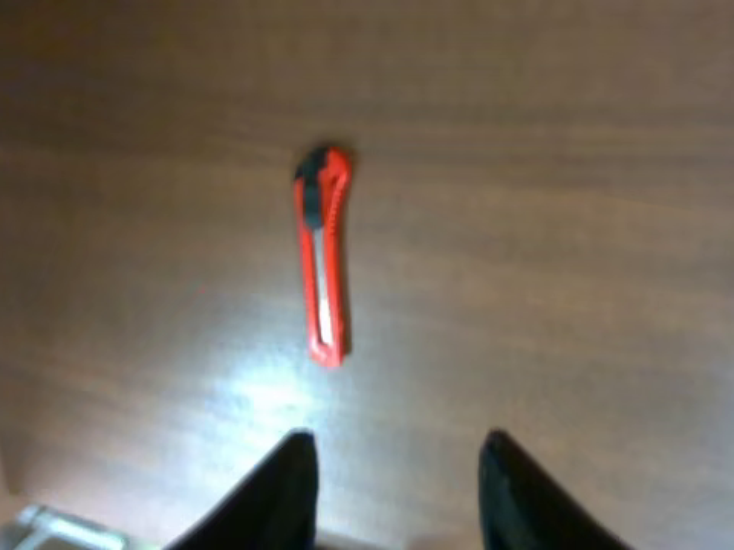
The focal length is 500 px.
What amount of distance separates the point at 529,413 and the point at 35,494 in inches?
21.18

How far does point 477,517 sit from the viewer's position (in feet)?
1.142

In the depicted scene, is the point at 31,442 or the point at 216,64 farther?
the point at 31,442

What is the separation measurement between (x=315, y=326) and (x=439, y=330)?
0.284ft

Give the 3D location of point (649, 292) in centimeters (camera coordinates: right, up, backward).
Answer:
(15.9, -1.0, -26.8)

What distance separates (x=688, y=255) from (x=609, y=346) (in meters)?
0.067

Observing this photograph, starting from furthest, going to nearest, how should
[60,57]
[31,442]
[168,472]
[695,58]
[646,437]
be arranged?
[31,442], [168,472], [60,57], [646,437], [695,58]

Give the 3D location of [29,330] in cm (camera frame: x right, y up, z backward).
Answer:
(-31.5, -5.3, -48.6)

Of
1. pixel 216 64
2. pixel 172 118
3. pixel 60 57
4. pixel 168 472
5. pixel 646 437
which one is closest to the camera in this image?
pixel 646 437

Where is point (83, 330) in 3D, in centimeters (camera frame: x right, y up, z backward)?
(-25.1, -5.0, -45.7)

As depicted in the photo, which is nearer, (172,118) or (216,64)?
(216,64)

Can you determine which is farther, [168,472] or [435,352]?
[168,472]

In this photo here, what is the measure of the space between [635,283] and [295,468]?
9.92 inches

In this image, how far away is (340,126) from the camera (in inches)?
12.36

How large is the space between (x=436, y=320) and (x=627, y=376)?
120 millimetres

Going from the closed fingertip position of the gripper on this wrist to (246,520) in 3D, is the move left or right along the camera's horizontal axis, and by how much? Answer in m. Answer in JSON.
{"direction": "left", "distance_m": 0.021}

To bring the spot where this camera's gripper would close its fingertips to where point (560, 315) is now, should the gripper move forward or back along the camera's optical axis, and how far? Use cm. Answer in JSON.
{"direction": "forward", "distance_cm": 19.5}

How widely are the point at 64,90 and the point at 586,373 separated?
1.405 ft

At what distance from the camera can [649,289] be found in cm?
26.7

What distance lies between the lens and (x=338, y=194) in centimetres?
31.8

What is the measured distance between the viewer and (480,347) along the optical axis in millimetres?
315

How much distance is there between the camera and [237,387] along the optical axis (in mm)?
403

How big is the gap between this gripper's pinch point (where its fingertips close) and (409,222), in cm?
22.9

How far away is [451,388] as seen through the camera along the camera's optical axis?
330mm

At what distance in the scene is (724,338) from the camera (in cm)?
25.8

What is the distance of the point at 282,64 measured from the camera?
319mm

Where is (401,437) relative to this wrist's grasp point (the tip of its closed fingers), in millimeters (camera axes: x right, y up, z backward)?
(19, -83, -261)
